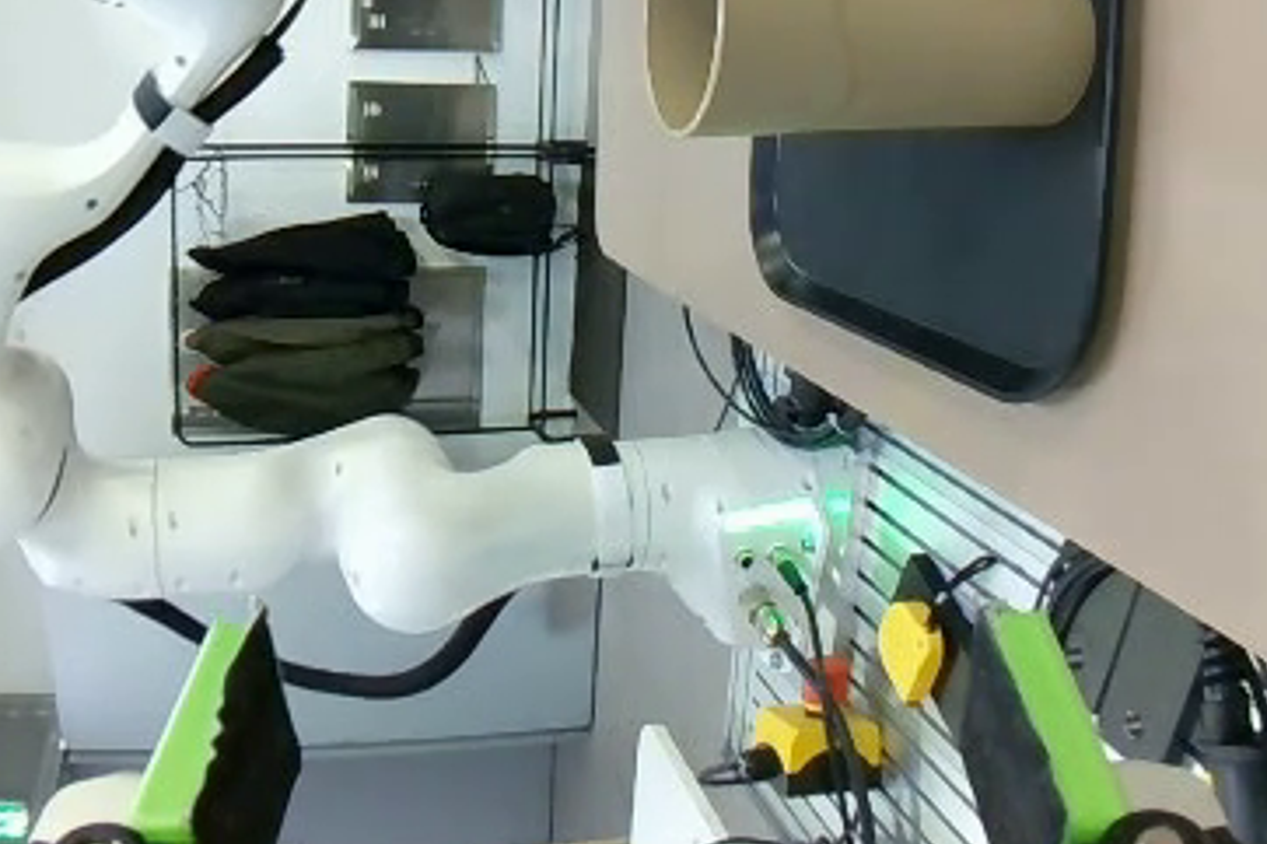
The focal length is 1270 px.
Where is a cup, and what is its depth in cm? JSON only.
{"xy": [792, 22], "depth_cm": 40.8}
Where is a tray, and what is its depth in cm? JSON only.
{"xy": [950, 243], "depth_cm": 56.4}
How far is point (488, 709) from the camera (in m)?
4.427
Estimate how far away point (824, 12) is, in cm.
41.1
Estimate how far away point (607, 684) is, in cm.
437.7
